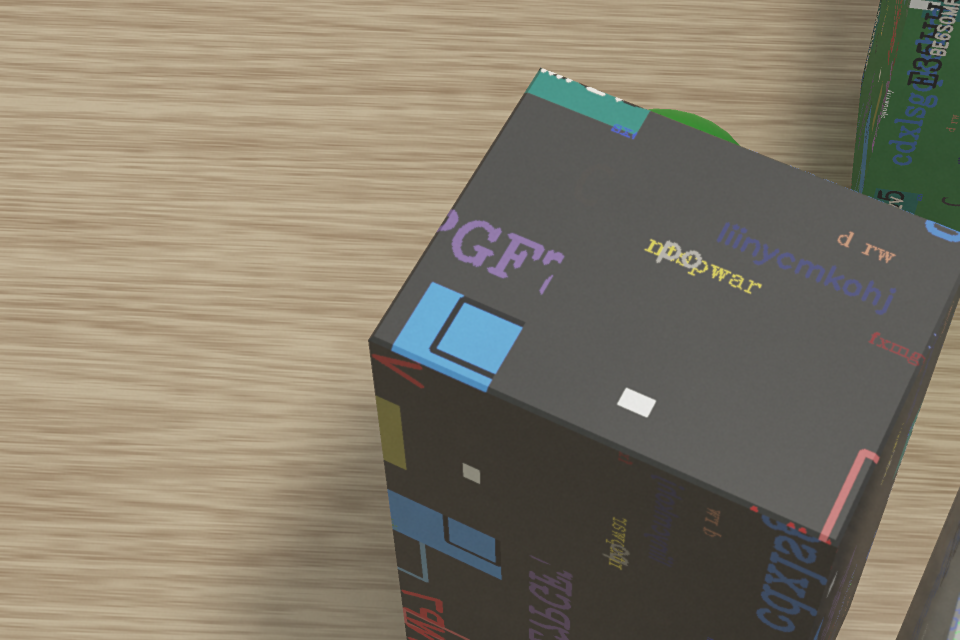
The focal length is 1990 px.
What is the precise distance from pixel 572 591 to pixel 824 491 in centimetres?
7.9

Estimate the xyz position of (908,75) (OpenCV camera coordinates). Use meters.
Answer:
(0.104, -0.059, 0.481)

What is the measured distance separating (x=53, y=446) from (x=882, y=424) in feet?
0.873

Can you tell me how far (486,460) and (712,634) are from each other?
0.187ft

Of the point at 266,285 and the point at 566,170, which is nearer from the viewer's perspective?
the point at 566,170

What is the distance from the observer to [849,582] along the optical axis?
0.434m

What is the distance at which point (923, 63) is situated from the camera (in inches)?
18.73

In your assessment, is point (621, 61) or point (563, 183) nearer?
point (563, 183)

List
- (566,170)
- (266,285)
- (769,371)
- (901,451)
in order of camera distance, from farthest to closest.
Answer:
(266,285) → (901,451) → (566,170) → (769,371)

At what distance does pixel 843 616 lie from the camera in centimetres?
48.5

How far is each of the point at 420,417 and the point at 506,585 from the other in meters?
0.061

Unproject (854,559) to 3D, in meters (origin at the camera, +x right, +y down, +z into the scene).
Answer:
(0.077, 0.049, 0.410)

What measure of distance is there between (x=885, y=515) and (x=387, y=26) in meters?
0.213

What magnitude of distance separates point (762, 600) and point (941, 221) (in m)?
0.200

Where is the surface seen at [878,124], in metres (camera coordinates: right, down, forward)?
(0.101, -0.049, 0.501)

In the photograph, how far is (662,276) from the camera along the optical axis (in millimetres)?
356

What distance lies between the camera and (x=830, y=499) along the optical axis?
332 millimetres

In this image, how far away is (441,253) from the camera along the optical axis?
0.359m

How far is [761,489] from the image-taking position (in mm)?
333

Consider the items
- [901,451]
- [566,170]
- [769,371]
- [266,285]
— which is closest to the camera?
[769,371]

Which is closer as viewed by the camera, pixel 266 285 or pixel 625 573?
pixel 625 573

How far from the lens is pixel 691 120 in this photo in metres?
0.520

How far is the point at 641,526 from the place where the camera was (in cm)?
35.8
